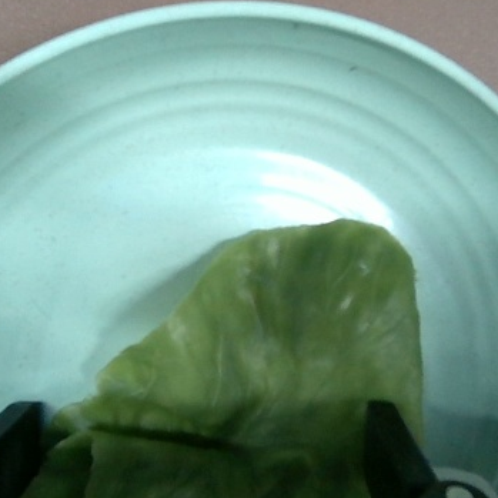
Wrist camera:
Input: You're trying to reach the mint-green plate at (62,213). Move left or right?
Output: Left.
